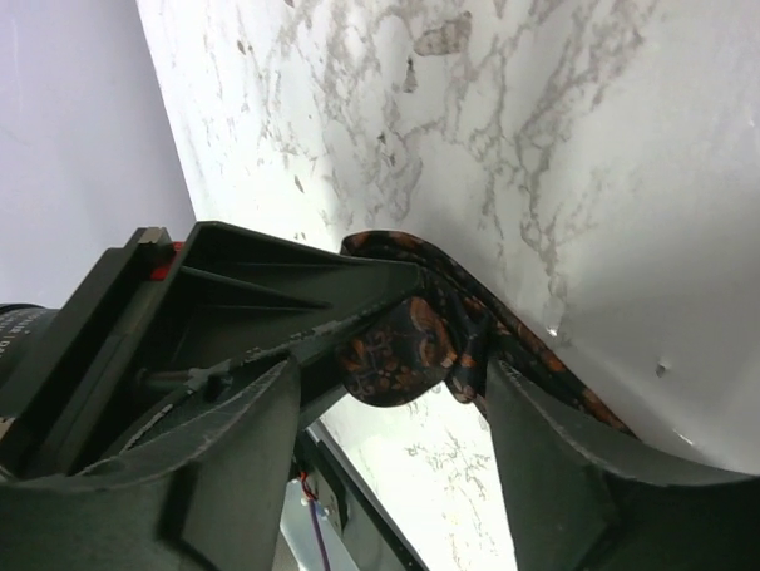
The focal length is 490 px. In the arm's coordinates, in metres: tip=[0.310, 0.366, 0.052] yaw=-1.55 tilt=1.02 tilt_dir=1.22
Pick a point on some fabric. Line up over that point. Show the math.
Fabric: at (439, 335)
Going straight down, the gripper lands at: (462, 340)
Offset right in the image ≈ -0.006 m
Offset up in the image ≈ 0.000 m
Image right, in the arm's axes = (cos(yaw), sin(yaw)) = (cos(-1.55), sin(-1.55)) = (0.021, -1.000)
Image up, in the arm's axes = (-sin(yaw), cos(yaw)) = (1.000, 0.021)
Move = offset right × image right + offset up × image up = -0.006 × (0.021, -1.000) + 0.000 × (1.000, 0.021) = (0.000, 0.006) m
Target = tip + move = (0.310, 0.366) + (0.000, 0.006) = (0.310, 0.372) m
Distance to move = √(0.000² + 0.006²) = 0.006 m
Lined up before moving (within 0.02 m)? 0.006 < 0.02, so yes
